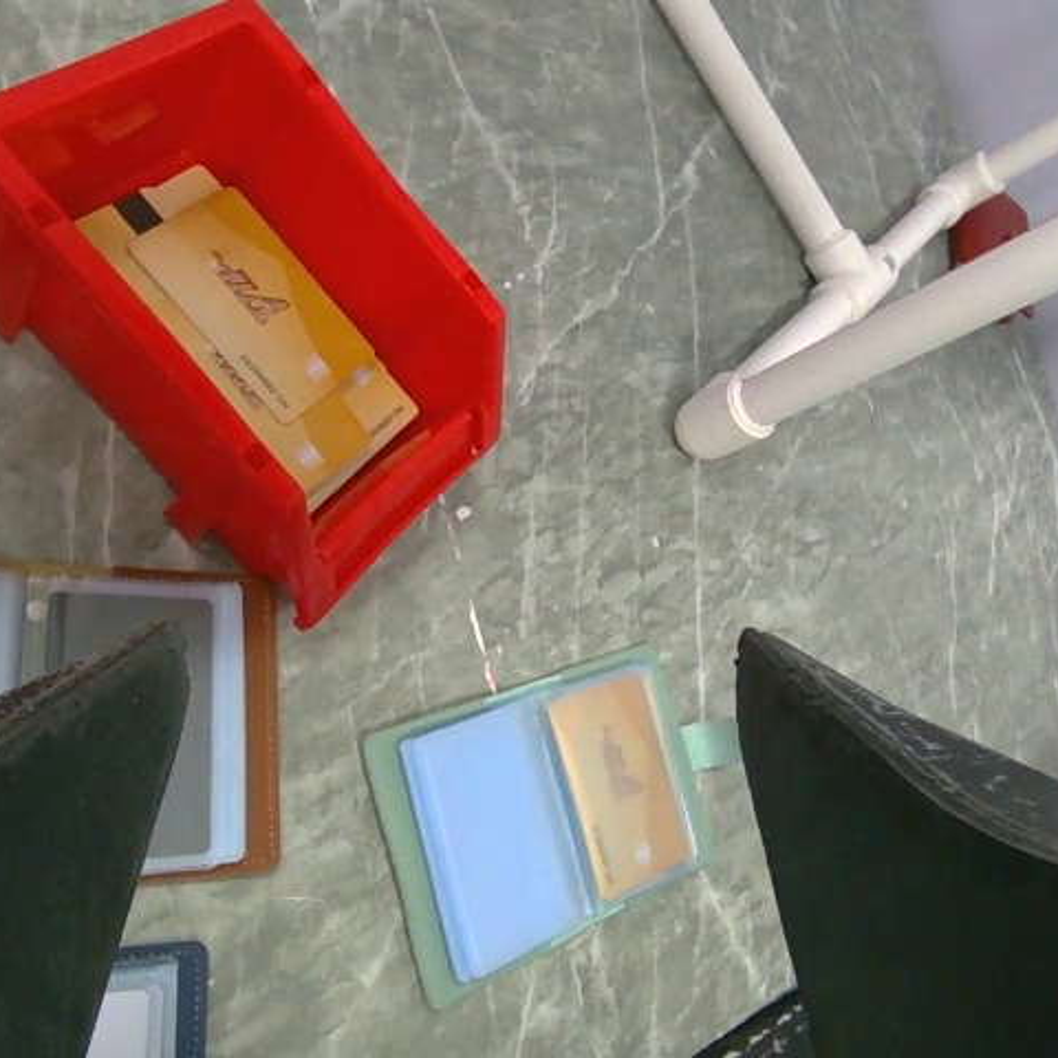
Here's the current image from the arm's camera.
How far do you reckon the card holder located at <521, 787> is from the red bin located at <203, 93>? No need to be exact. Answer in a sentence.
The estimated distance from the red bin located at <203, 93> to the card holder located at <521, 787> is 29 cm.

